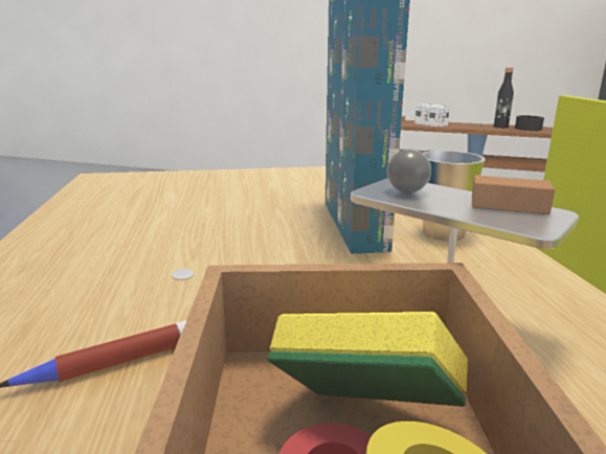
Q1. What is the distance between the camera and the ball at pixel (408, 171)?
A1. 412 mm

Q2. camera to the box at pixel (512, 195) distance pls
A2. 382 mm

Q3. From where the camera is, is the spot at pixel (394, 380) the more distant one compared to the spot at pixel (423, 182)?
A3. No

Q4. Find the depth of the sponge at pixel (373, 356).
A4. 258 mm

Q5. What's the z-distance of the spot at pixel (291, 337) from the camera?
A5. 293 mm

